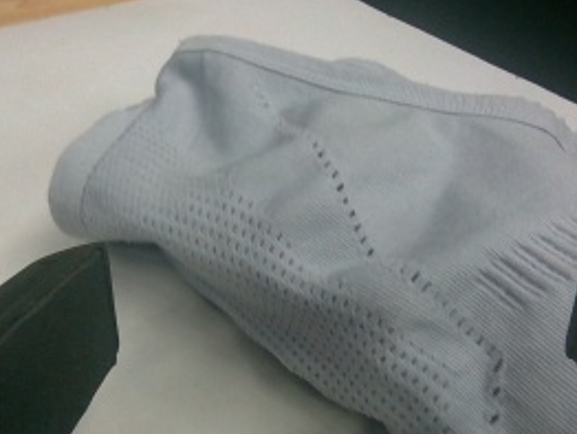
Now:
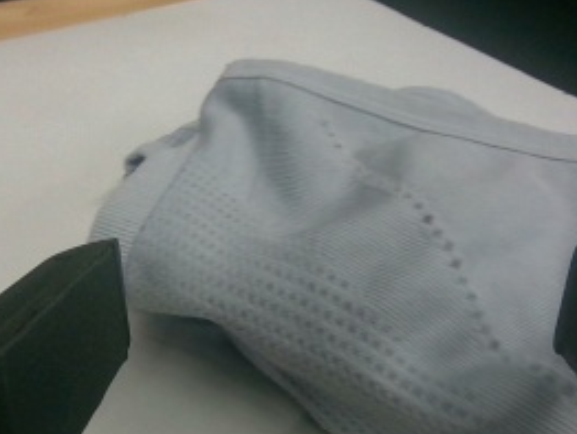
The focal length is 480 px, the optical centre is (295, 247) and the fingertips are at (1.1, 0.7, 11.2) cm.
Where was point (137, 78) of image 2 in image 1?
[115, 59]
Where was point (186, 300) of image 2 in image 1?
[126, 221]
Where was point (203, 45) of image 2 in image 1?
[177, 30]
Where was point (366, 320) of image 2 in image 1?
[264, 230]
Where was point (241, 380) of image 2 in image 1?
[177, 298]
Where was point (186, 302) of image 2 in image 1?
[126, 223]
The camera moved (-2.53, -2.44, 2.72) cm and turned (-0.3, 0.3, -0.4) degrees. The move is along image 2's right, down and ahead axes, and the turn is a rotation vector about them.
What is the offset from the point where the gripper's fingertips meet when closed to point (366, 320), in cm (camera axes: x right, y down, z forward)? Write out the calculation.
In image 1: (264, 230)
Lens distortion: small
Corrected for the turn = (264, 230) rotated by (0.3, -0.3, 0.4) degrees = (262, 227)
Shift in x = 262 - 366 = -104 px
Pixels from centre = 262 - 295 = -33 px
Depth = (focal length * move right - pixels from centre * move ahead) / shift = (480 * (-2.53) - (-33) * 2.72) / (-104) = (-1214.4 - (-89.76)) / (-104) = -1124.64 / (-104) = 10.8 cm
Right of the camera = (x - centre x) * depth / focal length = (366 - 295) * 10.8 / 480 = 1.6 cm
Down from the camera = (y - centre y) * depth / focal length = (320 - 247) * 10.8 / 480 = 1.6 cm
Offset = (right, down, depth) - fingertips = (1.6, 1.6, 10.8) - (1.1, 0.7, 11.2) = (0.5, 0.9, -0.4) cm
Between the fingers? yes
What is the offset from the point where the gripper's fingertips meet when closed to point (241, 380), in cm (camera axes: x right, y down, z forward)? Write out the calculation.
In image 1: (177, 298)
Lens distortion: small
Corrected for the turn = (177, 298) rotated by (0.3, -0.3, 0.4) degrees = (174, 295)
Shift in y = 295 - 380 = -85 px
Pixels from centre = 295 - 247 = 48 px
Depth = (focal length * move down - pixels from centre * move ahead) / shift = (480 * (-2.44) - 48 * 2.72) / (-85) = (-1171.2 - 130.56) / (-85) = -1301.76 / (-85) = 15.3 cm
Right of the camera = (x - centre x) * depth / focal length = (241 - 295) * 15.3 / 480 = -1.7 cm
Down from the camera = (y - centre y) * depth / focal length = (380 - 247) * 15.3 / 480 = 4.2 cm
Offset = (right, down, depth) - fingertips = (-1.7, 4.2, 15.3) - (1.1, 0.7, 11.2) = (-2.8, 3.5, 4.1) cm
Between the fingers? no
